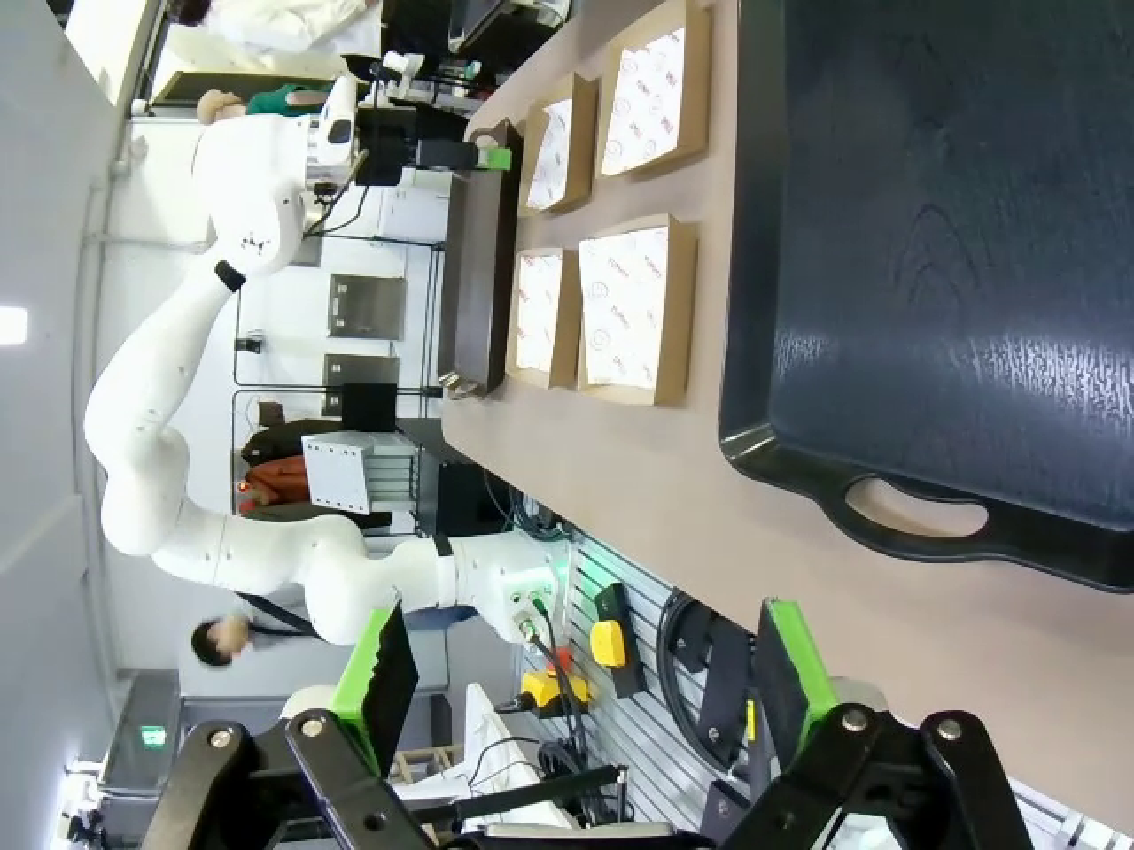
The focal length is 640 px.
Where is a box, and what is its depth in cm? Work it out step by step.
Pixel: (635, 266)
Edge pixels: (635, 402), (638, 220)
Apparent size = √((638 - 635)² + (402 - 220)²) = 182 px
Actual size ≈ 15.2 cm
Distance = focal length × actual size / apparent size = 640 × 15.2 / 182 = 53.5 cm
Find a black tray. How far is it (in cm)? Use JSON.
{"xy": [931, 291], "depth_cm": 28.1}
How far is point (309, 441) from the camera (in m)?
2.05
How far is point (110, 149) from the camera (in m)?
3.11
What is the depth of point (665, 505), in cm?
50.6
